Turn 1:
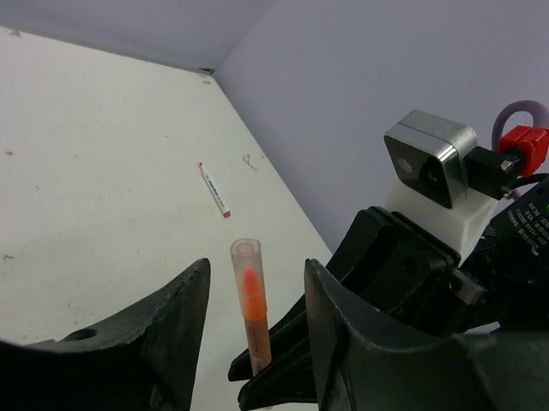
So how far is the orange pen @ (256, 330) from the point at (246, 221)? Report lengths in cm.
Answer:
45.9
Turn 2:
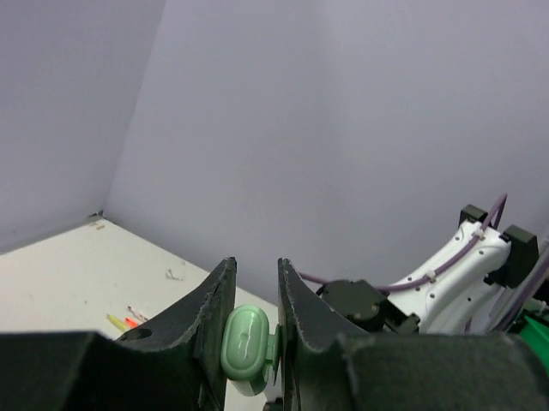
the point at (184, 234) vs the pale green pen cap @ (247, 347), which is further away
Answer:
point at (184, 234)
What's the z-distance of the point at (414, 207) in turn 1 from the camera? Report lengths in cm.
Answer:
19.4
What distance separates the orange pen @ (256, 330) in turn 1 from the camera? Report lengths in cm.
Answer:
15.7
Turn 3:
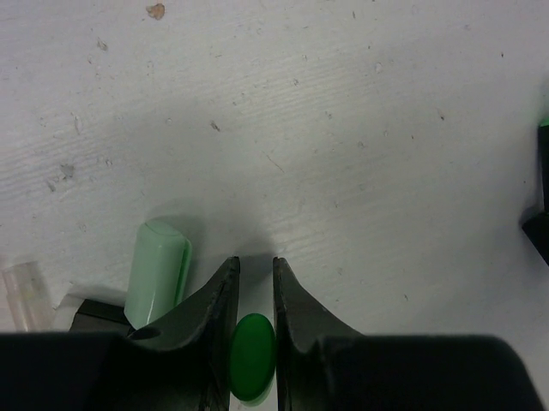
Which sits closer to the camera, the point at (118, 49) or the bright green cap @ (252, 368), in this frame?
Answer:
bright green cap @ (252, 368)
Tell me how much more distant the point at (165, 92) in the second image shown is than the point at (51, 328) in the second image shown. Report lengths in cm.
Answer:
32.7
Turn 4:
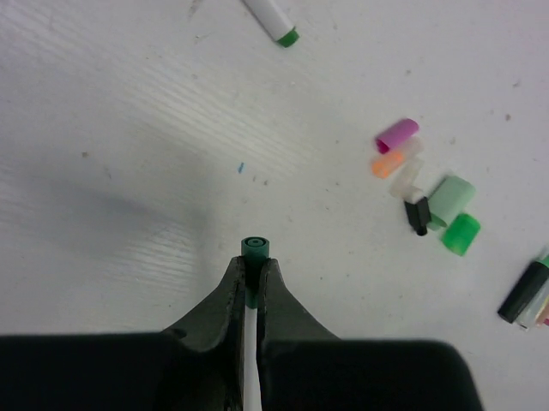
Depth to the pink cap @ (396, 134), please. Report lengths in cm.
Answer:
22.7
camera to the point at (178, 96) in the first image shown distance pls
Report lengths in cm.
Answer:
67.7
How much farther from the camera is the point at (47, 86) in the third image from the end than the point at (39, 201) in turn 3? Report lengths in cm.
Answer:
45.7
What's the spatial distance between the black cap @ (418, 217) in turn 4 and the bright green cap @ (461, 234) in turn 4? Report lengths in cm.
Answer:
6.2
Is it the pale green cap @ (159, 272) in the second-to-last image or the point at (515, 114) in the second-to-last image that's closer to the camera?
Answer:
pale green cap @ (159, 272) in the second-to-last image
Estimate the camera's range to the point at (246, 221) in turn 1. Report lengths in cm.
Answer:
61.2
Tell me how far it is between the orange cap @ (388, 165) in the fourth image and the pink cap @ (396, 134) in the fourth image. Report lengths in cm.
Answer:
2.2
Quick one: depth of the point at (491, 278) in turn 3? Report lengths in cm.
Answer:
18.6
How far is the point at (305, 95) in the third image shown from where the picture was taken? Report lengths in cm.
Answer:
14.3
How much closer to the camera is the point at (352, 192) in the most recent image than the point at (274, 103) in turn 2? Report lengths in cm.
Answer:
55.9
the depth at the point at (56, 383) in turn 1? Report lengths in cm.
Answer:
4.6
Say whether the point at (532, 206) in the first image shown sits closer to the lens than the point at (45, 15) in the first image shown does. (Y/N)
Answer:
Y
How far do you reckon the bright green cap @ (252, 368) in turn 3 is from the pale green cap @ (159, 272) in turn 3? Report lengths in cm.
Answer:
5.2
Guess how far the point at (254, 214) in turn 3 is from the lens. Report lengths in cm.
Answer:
14.9
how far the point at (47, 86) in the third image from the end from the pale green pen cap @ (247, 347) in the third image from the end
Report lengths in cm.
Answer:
68.0
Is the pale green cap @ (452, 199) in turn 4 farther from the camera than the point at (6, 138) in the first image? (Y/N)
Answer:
N
